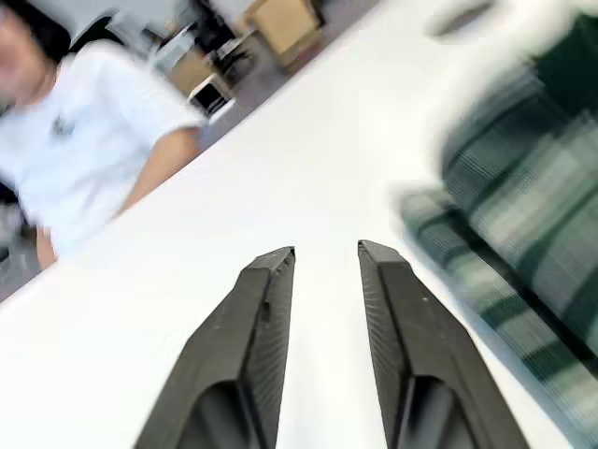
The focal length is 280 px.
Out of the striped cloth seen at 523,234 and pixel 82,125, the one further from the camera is pixel 82,125.
